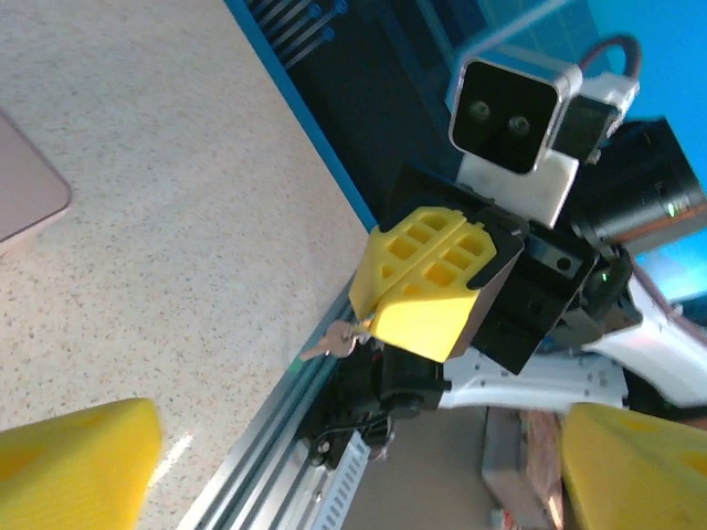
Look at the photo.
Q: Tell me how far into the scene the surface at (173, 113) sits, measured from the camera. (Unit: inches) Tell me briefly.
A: The camera is separated from the surface at (173, 113) by 19.3 inches.
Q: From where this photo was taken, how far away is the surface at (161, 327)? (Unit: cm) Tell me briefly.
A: The estimated depth of the surface at (161, 327) from the camera is 40.3 centimeters.
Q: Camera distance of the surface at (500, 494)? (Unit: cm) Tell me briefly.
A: The surface at (500, 494) appears at a camera distance of 77.5 centimeters.
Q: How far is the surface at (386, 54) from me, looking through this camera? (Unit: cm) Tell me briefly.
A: Seen from the camera, the surface at (386, 54) lies at a depth of 64.2 centimeters.
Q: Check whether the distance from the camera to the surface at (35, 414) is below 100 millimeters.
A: Nope
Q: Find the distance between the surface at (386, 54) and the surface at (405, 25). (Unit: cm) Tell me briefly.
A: Taking depth into account, the surface at (386, 54) and the surface at (405, 25) are 4.8 centimeters apart.
